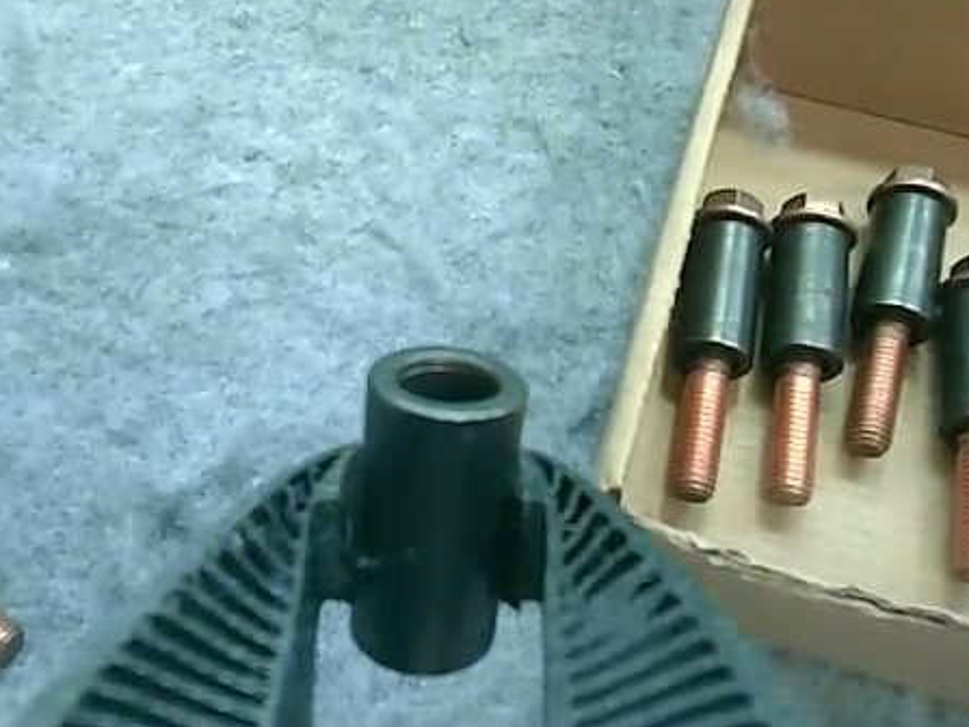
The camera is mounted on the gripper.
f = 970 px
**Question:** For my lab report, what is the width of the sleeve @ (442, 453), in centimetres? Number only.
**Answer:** 2.1

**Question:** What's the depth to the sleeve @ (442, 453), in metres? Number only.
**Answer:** 0.111

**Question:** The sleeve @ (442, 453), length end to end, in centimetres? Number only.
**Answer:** 4.1

